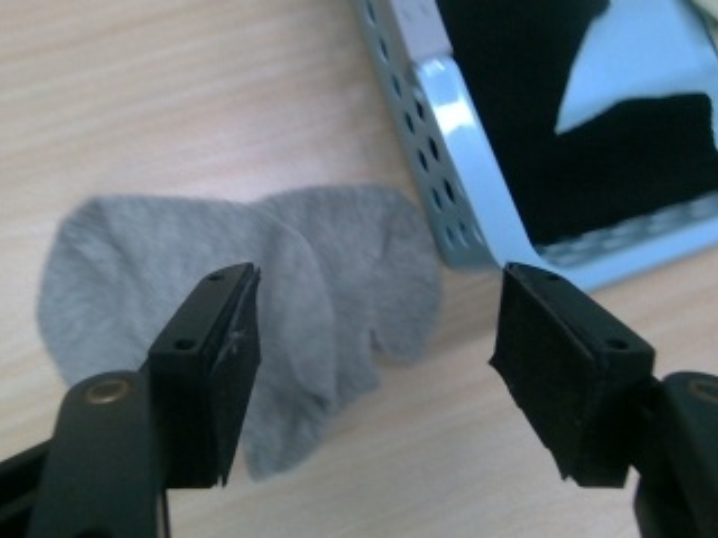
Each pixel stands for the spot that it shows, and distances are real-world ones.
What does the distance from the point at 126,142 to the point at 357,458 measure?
15.7 cm

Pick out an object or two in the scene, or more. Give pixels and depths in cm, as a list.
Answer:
- grey sock [194,258]: 18.9 cm

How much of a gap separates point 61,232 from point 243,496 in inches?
4.94

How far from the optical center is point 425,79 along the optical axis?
0.397 ft

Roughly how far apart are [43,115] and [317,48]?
4.41 inches

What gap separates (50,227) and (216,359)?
0.147m

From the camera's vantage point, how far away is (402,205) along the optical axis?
19.6 cm

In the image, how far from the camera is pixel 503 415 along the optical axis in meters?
0.207

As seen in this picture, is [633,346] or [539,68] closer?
[633,346]

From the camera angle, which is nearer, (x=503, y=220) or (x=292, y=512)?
(x=503, y=220)

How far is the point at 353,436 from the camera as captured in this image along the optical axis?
19.7cm

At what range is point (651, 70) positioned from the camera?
222 mm

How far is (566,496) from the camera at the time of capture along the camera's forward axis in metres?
0.210

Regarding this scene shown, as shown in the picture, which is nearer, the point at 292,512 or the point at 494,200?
the point at 494,200

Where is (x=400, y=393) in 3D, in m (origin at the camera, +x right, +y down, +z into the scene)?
(0.017, 0.051, 0.200)

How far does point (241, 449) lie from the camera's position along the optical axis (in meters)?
0.188

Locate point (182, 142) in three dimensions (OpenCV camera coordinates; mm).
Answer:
(-71, -51, 191)

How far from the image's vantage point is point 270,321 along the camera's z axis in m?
0.186
